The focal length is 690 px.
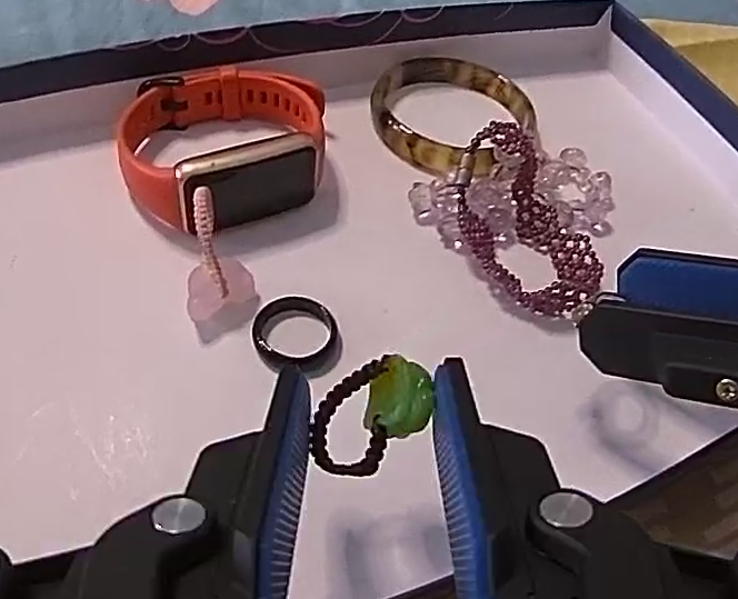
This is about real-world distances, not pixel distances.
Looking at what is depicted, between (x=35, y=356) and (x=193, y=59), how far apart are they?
116 mm

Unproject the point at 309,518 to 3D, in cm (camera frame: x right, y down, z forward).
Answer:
(-1.3, 5.1, 15.2)

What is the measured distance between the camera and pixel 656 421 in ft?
0.580

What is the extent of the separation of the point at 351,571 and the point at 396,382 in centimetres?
5.0

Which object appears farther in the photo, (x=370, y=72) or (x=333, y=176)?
(x=370, y=72)

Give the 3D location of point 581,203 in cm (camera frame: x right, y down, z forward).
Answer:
(7.2, -3.1, 22.1)

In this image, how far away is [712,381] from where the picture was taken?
0.413 feet

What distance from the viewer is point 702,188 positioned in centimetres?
24.5

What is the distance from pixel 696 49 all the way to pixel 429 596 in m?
0.302

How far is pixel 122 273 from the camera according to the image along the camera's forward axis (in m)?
0.187

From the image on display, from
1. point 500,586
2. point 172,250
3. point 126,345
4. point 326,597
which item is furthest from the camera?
point 172,250

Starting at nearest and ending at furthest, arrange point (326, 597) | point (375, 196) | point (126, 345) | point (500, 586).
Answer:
point (500, 586), point (326, 597), point (126, 345), point (375, 196)

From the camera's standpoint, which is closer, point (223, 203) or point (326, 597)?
point (326, 597)

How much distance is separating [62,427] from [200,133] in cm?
11.6

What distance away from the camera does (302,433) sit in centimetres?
11.0

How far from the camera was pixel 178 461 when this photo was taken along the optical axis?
156 millimetres

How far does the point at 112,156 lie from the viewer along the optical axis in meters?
0.215

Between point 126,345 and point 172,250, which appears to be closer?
point 126,345

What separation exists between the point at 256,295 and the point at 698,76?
0.641ft

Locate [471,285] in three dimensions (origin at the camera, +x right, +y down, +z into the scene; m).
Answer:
(0.030, -0.004, 0.201)

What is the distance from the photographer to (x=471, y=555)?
0.081m

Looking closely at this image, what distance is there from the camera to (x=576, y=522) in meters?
0.080

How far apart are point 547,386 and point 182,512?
122mm
